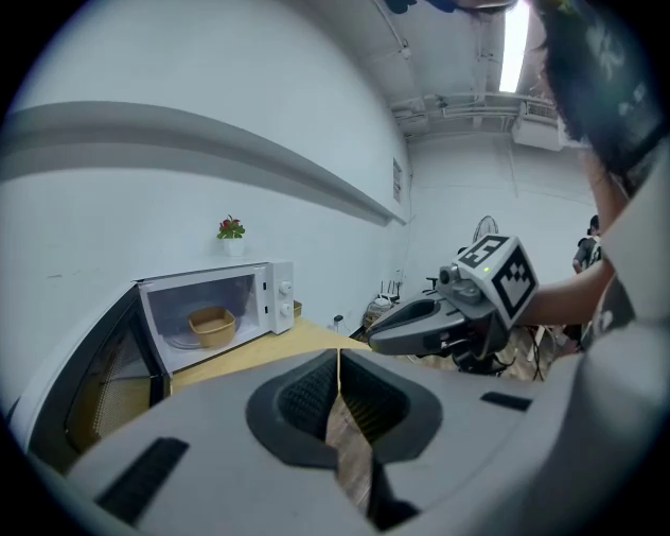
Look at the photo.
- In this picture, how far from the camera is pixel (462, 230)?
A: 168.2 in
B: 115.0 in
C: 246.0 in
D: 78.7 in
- D
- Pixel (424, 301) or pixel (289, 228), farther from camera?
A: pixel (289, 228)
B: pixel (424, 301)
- A
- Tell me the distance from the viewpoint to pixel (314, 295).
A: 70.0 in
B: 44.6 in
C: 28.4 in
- B
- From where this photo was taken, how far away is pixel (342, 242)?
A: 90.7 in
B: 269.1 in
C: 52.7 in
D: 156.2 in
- C
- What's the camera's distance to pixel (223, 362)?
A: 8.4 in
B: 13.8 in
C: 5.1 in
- B
